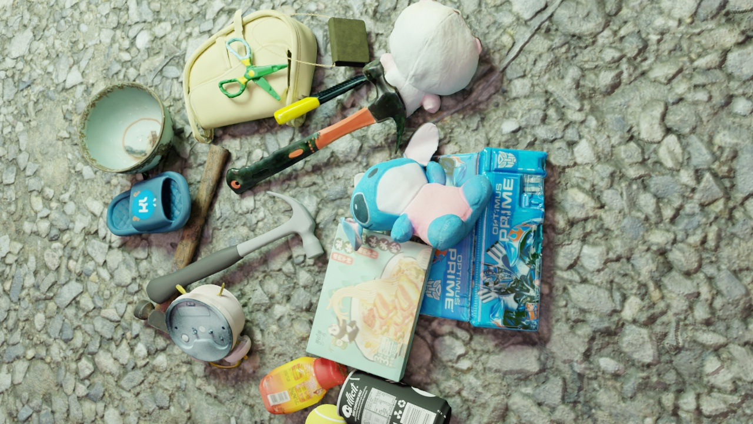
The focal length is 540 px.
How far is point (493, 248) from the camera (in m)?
0.720
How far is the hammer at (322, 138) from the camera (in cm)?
84.0
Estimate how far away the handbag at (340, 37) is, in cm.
82.4
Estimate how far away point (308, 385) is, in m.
0.796
